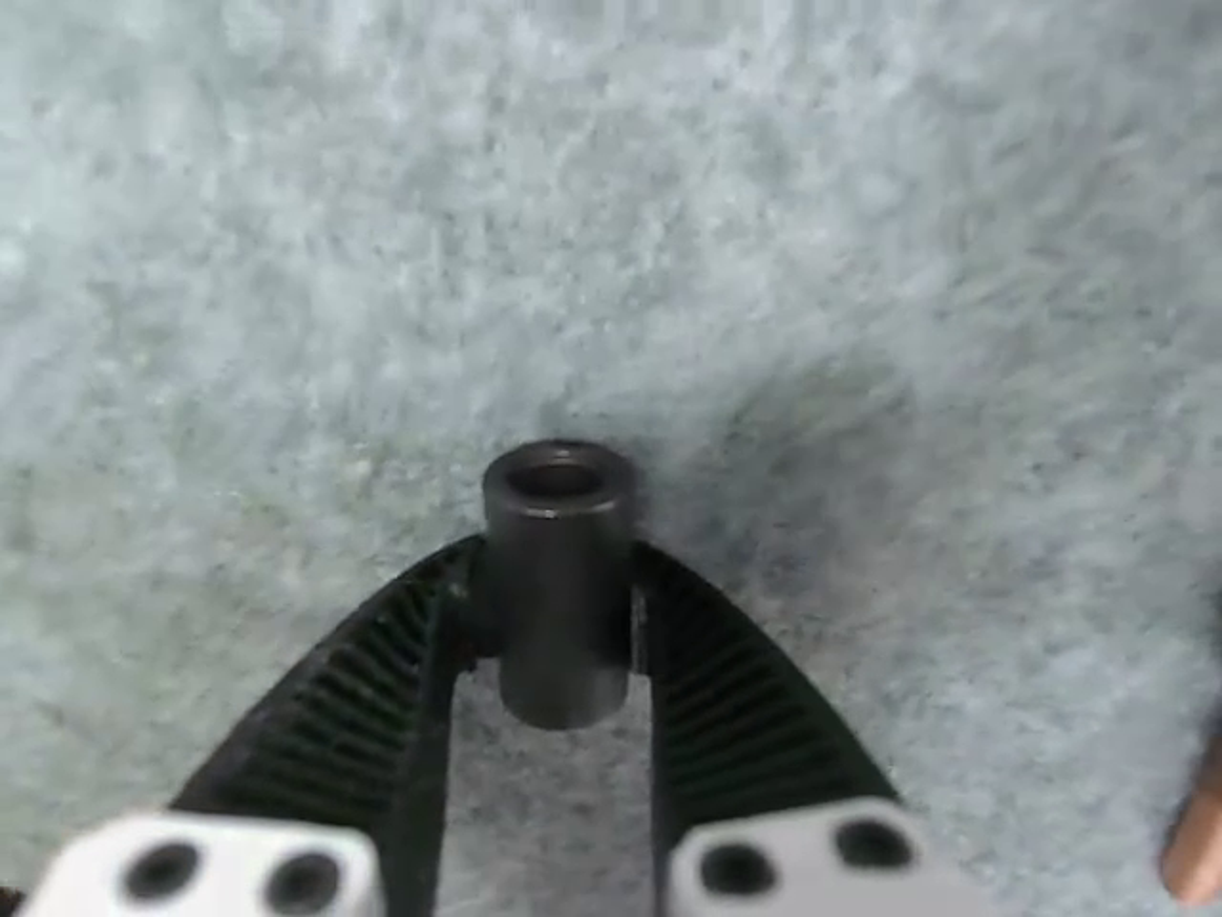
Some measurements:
<question>With the gripper opened to 4 cm, will the black sleeve seen at (558,633) fit between the fingers?</question>
<answer>yes</answer>
<question>Length of the black sleeve seen at (558,633) (longest side) in cm?</question>
<answer>4.2 cm</answer>
